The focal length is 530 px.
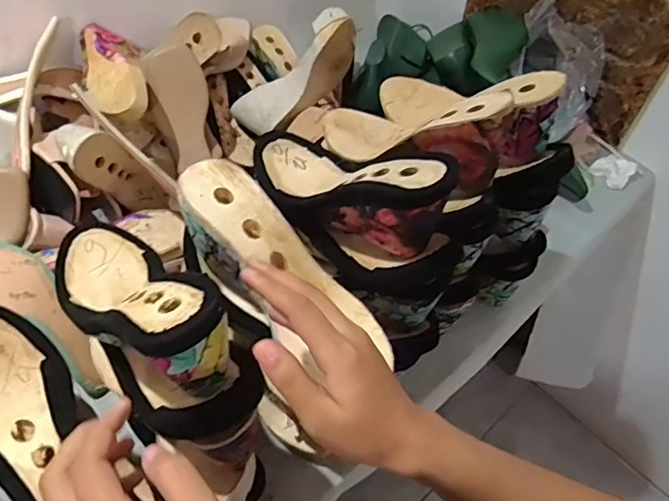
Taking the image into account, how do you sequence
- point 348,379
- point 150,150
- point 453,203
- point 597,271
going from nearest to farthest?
1. point 348,379
2. point 453,203
3. point 150,150
4. point 597,271

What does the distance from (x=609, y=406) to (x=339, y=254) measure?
3.334 ft

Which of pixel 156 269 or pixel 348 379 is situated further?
pixel 156 269

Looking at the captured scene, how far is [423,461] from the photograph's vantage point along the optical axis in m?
0.309

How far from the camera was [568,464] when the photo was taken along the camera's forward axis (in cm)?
130.9

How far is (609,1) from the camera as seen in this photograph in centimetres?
81.1

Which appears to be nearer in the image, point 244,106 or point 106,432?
point 106,432

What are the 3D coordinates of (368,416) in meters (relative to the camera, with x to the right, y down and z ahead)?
(0.019, 0.094, 0.298)

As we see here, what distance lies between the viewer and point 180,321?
0.319 meters

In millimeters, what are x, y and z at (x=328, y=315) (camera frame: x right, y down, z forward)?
(-4, 39, 317)

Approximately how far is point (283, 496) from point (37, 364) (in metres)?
0.280

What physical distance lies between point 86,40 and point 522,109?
0.616 metres

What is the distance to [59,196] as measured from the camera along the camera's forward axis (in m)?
0.673

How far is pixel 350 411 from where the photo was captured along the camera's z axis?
0.966 ft

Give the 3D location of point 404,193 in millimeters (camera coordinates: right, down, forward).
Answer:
(54, -44, 406)

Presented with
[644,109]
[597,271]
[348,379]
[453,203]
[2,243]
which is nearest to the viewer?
[348,379]

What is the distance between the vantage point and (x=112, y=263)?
1.524 feet

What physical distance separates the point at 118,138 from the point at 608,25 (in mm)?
753

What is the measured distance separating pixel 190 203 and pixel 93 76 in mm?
407

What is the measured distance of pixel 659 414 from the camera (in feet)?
3.666

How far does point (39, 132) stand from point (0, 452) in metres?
0.466

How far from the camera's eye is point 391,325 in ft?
1.799

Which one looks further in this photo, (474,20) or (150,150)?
(474,20)
